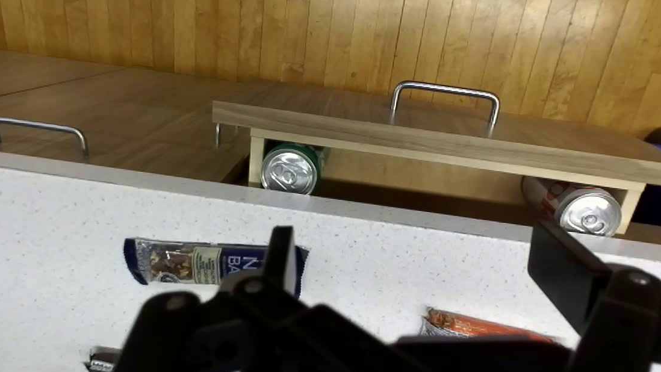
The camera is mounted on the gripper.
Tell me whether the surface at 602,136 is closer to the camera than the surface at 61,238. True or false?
false

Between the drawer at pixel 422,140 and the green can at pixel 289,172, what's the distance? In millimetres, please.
124

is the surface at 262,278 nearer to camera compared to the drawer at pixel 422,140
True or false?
true

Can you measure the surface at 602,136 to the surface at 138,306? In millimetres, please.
492

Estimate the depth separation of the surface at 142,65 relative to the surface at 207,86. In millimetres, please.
183

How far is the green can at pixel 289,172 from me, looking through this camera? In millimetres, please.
410

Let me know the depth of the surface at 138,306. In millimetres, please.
414

